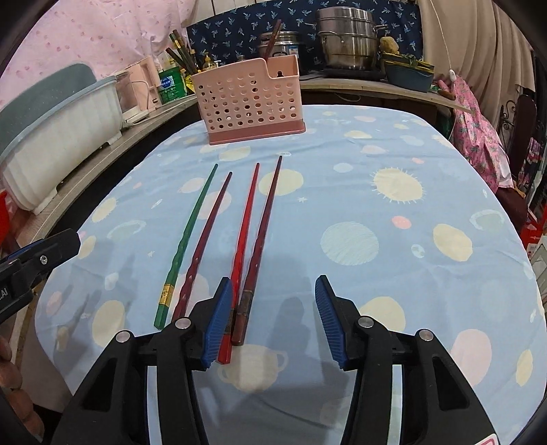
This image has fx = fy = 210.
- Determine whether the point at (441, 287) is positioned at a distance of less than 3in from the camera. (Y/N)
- N.
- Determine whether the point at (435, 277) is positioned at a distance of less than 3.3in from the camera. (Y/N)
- N.
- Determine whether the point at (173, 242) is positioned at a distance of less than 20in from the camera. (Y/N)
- Y.
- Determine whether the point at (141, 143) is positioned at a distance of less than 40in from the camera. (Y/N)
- Y.
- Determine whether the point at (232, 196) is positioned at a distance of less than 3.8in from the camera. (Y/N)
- N.
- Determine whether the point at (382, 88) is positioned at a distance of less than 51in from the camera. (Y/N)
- Y.
